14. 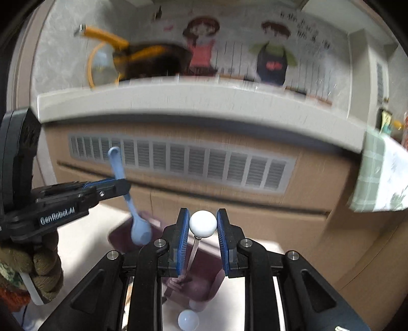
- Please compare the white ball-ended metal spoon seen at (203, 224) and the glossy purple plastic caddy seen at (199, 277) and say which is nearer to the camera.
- the white ball-ended metal spoon
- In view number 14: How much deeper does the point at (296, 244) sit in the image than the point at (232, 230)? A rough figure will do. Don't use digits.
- twenty-five centimetres
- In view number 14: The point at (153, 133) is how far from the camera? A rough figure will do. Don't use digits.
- twenty-nine centimetres
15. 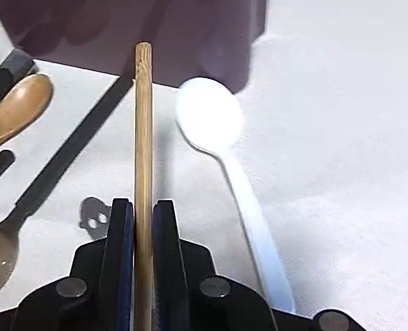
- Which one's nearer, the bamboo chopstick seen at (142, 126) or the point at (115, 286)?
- the point at (115, 286)
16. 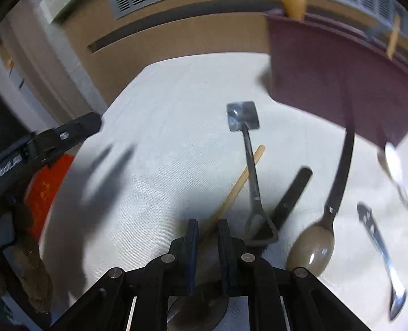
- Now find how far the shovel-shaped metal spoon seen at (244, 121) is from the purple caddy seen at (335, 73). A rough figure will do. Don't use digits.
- eleven centimetres
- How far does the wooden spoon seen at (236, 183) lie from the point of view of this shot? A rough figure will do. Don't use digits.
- fourteen centimetres
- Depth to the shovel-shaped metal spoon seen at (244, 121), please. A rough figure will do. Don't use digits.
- eighteen centimetres
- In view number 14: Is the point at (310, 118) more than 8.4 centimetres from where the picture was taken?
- yes
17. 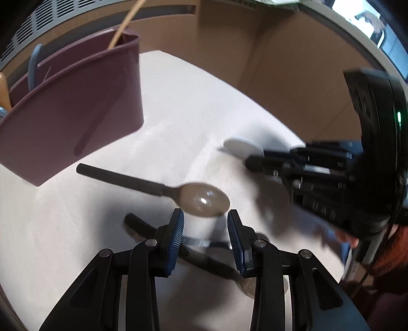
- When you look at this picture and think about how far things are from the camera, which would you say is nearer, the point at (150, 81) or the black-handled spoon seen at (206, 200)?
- the black-handled spoon seen at (206, 200)
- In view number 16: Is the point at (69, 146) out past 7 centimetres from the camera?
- yes
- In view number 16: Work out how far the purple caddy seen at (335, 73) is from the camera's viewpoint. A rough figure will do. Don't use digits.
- eleven centimetres
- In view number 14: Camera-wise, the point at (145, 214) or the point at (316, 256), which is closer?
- the point at (145, 214)
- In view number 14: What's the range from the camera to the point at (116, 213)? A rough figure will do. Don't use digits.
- thirty-nine centimetres
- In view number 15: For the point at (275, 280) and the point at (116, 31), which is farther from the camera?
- the point at (116, 31)
